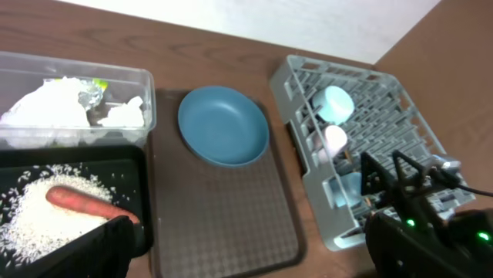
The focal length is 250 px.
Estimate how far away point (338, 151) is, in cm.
58.1
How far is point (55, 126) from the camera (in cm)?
39.6
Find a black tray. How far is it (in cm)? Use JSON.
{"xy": [106, 161], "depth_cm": 44.2}
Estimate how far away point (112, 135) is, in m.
0.397
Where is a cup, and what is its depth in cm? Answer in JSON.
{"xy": [333, 99], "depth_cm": 65.5}
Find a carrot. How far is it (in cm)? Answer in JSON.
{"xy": [64, 196], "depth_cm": 36.1}
